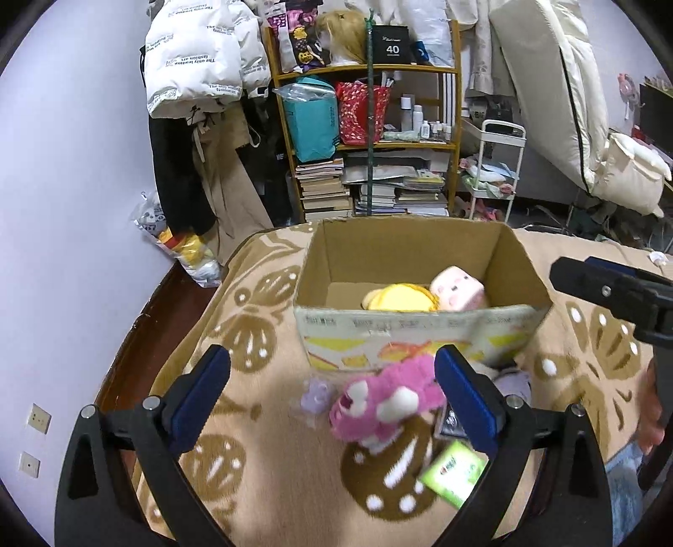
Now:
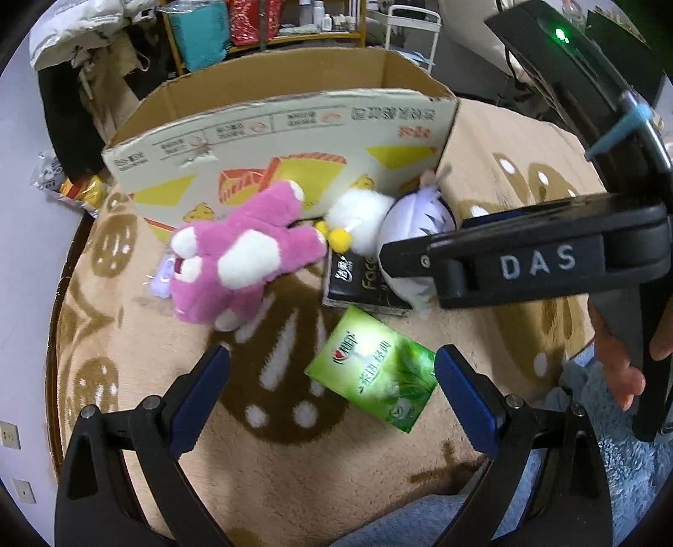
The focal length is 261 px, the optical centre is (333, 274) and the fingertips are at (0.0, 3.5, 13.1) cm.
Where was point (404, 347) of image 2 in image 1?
[482, 467]
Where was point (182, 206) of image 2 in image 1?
[346, 353]
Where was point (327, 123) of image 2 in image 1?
[471, 326]
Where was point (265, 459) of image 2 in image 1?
[371, 529]
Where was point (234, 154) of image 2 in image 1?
[404, 335]
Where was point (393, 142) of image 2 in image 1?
[504, 333]
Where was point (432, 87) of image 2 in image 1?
[536, 291]
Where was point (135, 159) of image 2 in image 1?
[325, 321]
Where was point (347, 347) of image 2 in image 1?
[449, 466]
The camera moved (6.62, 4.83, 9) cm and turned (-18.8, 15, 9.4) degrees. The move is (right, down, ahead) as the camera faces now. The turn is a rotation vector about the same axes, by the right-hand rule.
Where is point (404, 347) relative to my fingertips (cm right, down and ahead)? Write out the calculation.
Match in image 1: (482, 467)
Lens distortion: too large to triangulate
Estimated depth ≈ 14.9 cm
Right of the camera ≈ 4.3 cm
Down from the camera ≈ 4.4 cm
From the fingertips = (right, down, depth) − fingertips = (4.3, 4.4, 14.9) − (0.0, 3.5, 13.1) = (4.3, 0.9, 1.8) cm
Between the fingers? maybe
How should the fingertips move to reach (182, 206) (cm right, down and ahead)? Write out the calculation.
Match in image 1: (346, 353)
Lens distortion: too large to triangulate
Estimated depth ≈ 17.1 cm
Right of the camera ≈ -11.6 cm
Down from the camera ≈ -5.2 cm
From the fingertips = (right, down, depth) − fingertips = (-11.6, -5.2, 17.1) − (0.0, 3.5, 13.1) = (-11.6, -8.7, 4.0) cm
Between the fingers? no
